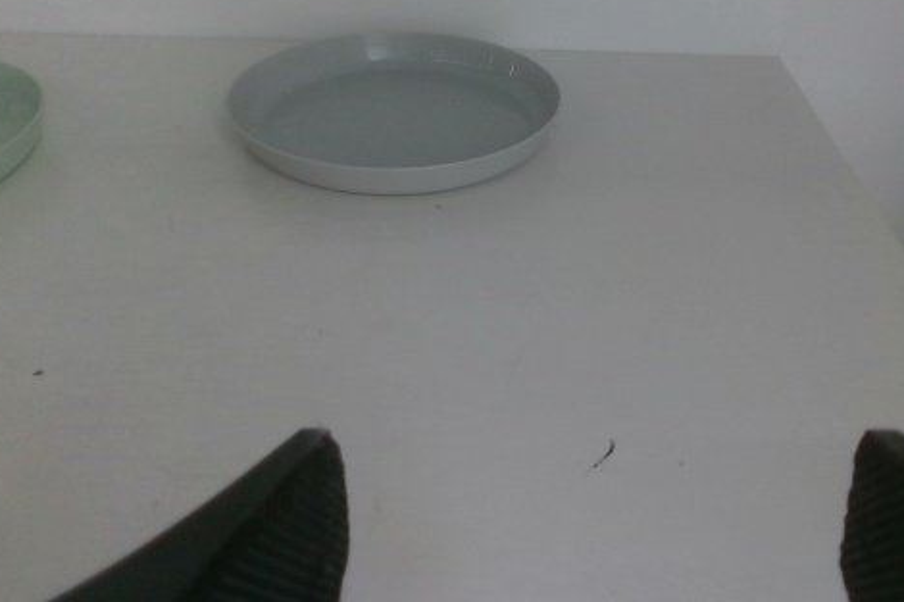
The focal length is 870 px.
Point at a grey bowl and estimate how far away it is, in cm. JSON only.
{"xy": [397, 108], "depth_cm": 53.0}
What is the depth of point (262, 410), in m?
0.321
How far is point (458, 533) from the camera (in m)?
0.280
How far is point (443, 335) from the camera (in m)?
0.360
